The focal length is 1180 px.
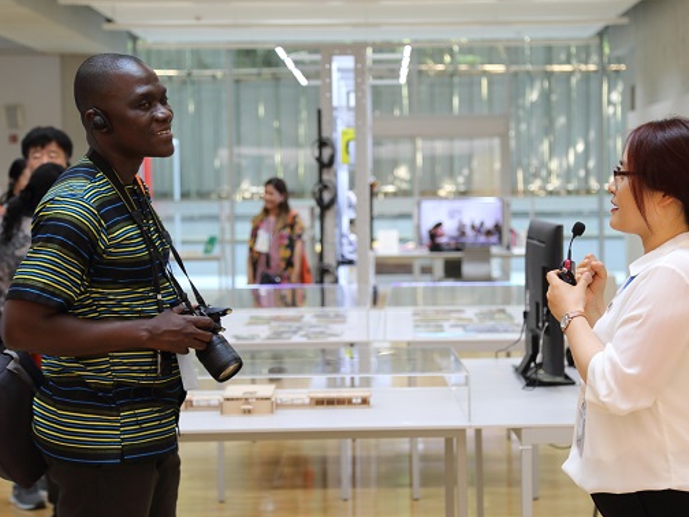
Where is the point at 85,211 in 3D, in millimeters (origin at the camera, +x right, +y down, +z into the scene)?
(-461, -84, 2120)

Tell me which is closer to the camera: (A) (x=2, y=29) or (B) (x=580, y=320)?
(B) (x=580, y=320)

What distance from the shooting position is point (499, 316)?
6395mm

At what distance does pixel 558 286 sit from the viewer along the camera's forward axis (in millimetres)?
2357

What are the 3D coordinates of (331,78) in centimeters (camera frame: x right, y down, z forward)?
(-10, -135, 890)

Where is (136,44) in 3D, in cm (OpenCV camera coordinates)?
(-312, -321, 1784)

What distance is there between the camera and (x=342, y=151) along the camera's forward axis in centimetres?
906

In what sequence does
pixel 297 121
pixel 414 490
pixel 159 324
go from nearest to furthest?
pixel 159 324
pixel 414 490
pixel 297 121

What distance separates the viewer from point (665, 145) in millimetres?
2241

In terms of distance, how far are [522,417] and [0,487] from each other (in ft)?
10.6

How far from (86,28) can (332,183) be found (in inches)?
284

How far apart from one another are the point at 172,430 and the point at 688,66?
12171mm

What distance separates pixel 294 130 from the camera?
18.7 meters

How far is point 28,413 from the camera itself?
2277 millimetres

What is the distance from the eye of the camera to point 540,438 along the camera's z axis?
11.9ft

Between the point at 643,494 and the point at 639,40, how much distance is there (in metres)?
14.5

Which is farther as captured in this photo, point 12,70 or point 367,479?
point 12,70

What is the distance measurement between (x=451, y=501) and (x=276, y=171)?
14613 mm

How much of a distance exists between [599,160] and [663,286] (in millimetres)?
16623

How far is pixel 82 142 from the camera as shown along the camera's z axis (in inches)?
641

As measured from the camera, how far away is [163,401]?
223cm

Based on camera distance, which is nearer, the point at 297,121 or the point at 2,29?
the point at 2,29

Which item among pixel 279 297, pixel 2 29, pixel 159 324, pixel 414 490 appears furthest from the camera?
pixel 2 29
